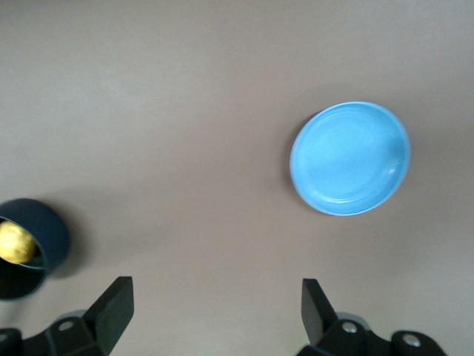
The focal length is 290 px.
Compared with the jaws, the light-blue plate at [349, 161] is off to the right.
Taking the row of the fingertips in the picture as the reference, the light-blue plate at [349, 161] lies above it.
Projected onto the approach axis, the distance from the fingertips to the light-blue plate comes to 13.6 inches.
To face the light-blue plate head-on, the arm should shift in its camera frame up.
